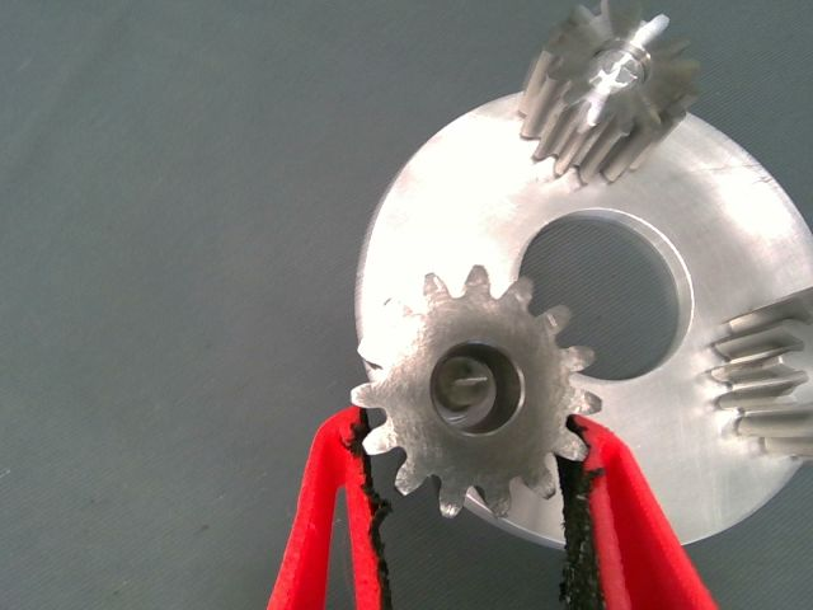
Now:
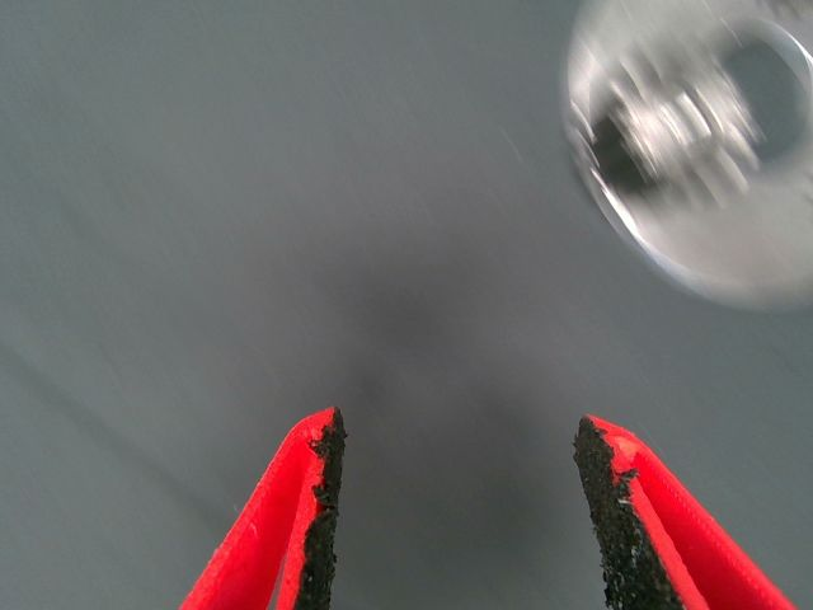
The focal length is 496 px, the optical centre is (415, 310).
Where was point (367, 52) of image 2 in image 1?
[113, 470]
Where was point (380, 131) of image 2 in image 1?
[152, 563]
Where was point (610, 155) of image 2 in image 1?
hidden
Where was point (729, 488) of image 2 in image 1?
out of view
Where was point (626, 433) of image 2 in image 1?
on the gripper
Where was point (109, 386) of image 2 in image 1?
out of view
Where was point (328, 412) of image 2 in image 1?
on the gripper
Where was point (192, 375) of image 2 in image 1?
out of view
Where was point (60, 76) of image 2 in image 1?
out of view
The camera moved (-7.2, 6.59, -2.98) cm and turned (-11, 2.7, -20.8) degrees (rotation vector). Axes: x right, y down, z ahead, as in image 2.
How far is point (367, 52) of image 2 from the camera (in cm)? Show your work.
Match in image 1: (113, 470)
Lens distortion: small
Corrected for the turn = (113, 470) rotated by (11, -2.7, 20.8) degrees = (66, 254)
Disparity in x = 66 − 367 = -301 px
Pixels from centre = 66 − 415 = -349 px
Depth = (focal length × move right − pixels from centre × move ahead) ÷ disparity = (496 × (-7.2) − (-349) × (-2.98)) ÷ (-301) = (-3571.2 − 1040.02) ÷ (-301) = -4611.22 ÷ (-301) = 15.3 cm
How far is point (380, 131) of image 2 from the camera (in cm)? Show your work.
Match in image 1: (152, 563)
Lens distortion: small
Corrected for the turn = (152, 563) rotated by (11, -2.7, 20.8) degrees = (83, 352)
Disparity in x = 83 − 380 = -297 px
Pixels from centre = 83 − 415 = -332 px
Depth = (focal length × move right − pixels from centre × move ahead) ÷ disparity = (496 × (-7.2) − (-332) × (-2.98)) ÷ (-297) = (-3571.2 − 989.36) ÷ (-297) = -4560.56 ÷ (-297) = 15.4 cm
